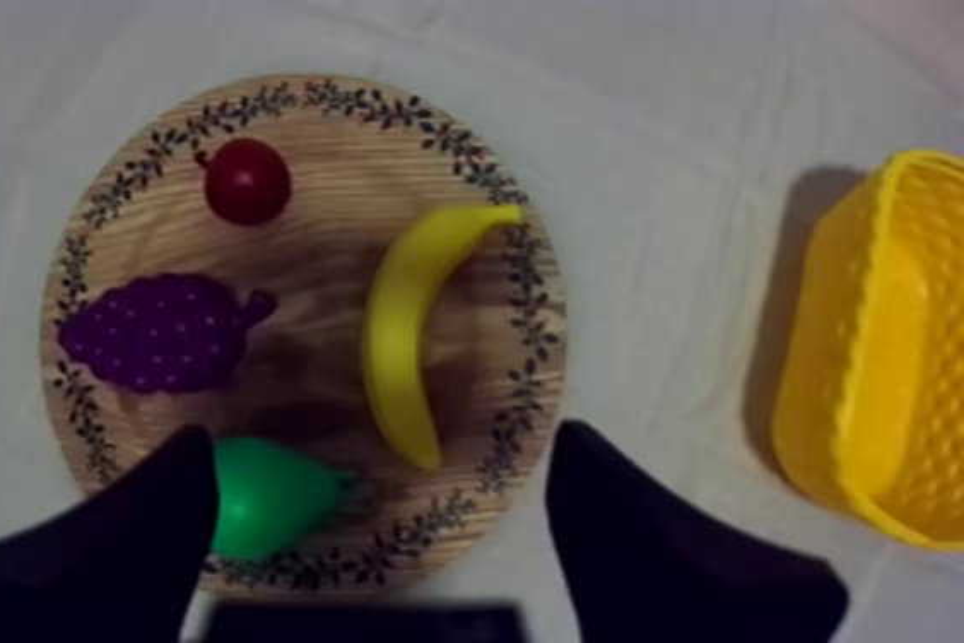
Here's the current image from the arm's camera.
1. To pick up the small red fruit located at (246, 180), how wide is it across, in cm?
4.5 centimeters
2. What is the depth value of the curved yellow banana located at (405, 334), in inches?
13.0 inches
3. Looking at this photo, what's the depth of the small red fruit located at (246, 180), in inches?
13.1 inches
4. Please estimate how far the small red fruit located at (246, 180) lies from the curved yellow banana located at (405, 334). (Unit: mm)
114 millimeters
